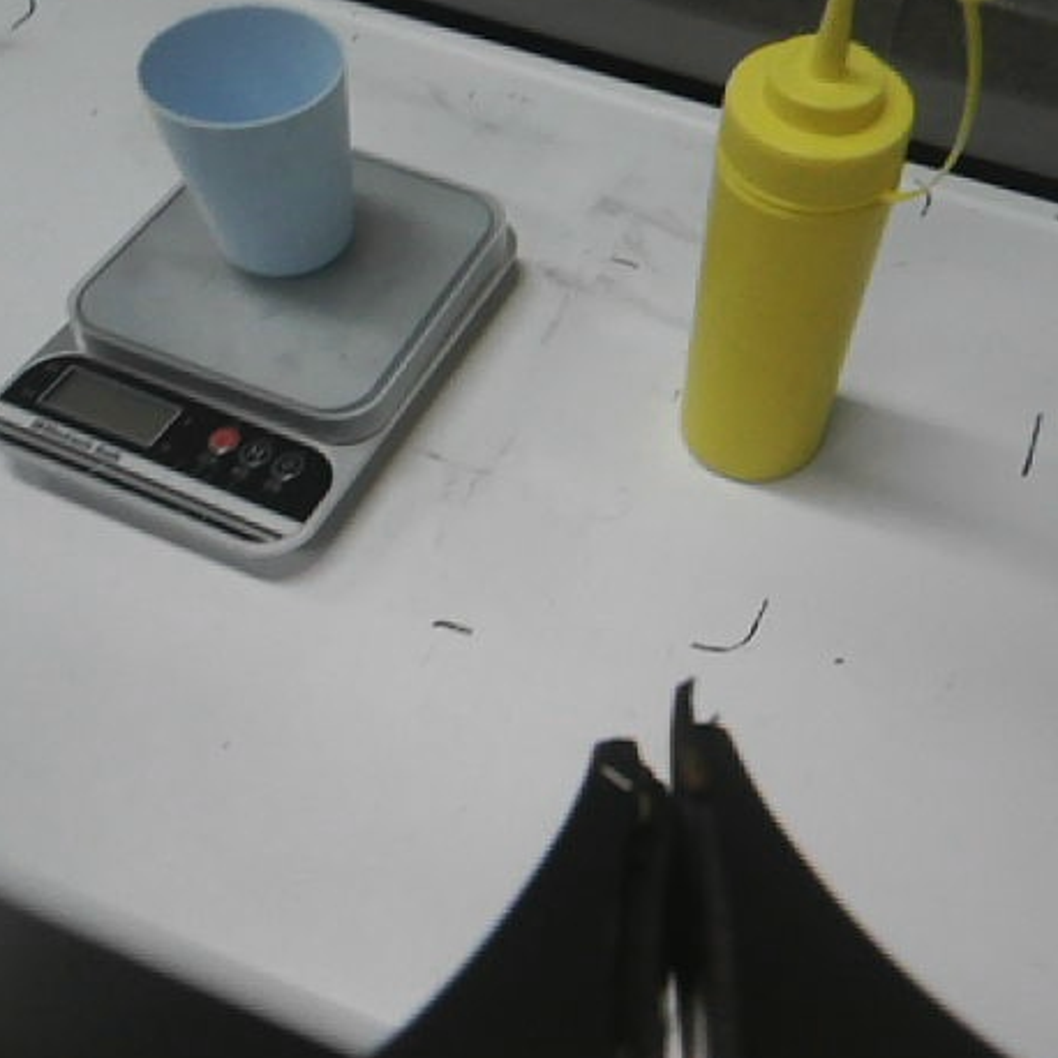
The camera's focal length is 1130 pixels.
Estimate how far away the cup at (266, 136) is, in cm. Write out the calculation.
Actual size ~ 6.6 cm
Edges: (184, 173), (344, 102)
Size in pixels = sqrt((344 - 184)**2 + (173 - 102)**2) = 175 px
Depth = focal length * actual size / size in pixels = 1130 * 6.6 / 175 = 42.6 cm
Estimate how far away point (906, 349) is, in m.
0.531
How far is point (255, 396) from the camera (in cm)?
44.5
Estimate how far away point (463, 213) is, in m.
0.507
